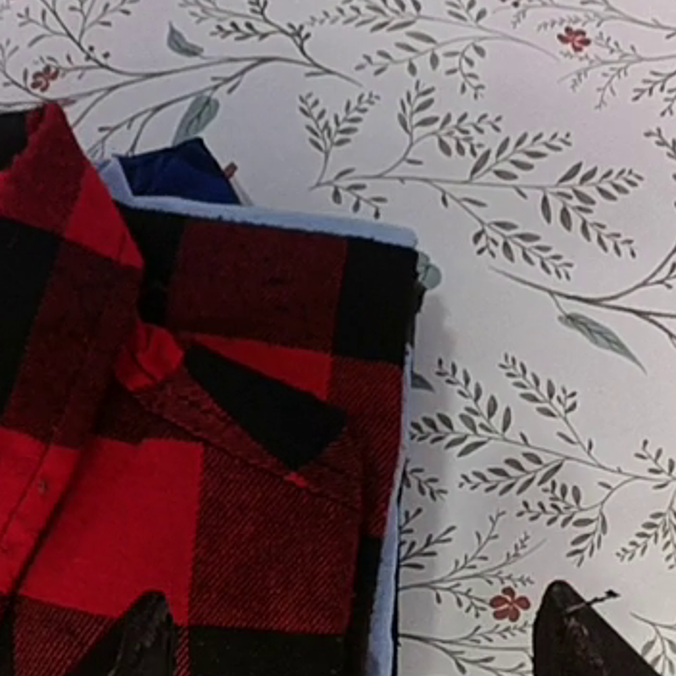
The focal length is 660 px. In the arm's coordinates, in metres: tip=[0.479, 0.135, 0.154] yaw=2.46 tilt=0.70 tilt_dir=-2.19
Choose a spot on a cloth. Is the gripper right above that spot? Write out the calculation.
Cloth: at (37, 459)
Going straight down, the gripper lands at: (361, 584)
Offset right in the image ≈ -0.062 m
Offset up in the image ≈ 0.024 m
Image right, in the arm's axes = (cos(yaw), sin(yaw)) = (cos(2.46), sin(2.46)) = (-0.777, 0.630)
Image up, in the arm's axes = (-sin(yaw), cos(yaw)) = (-0.630, -0.777)
Move = offset right · image right + offset up · image up = -0.062 · (-0.777, 0.630) + 0.024 · (-0.630, -0.777) = (0.033, -0.058) m
Goal = tip + move = (0.479, 0.135) + (0.033, -0.058) = (0.512, 0.077) m
Distance to move = √(0.033² + (-0.058)²) = 0.067 m
Lined up (within 0.02 m)? 0.067 ≥ 0.02, so no
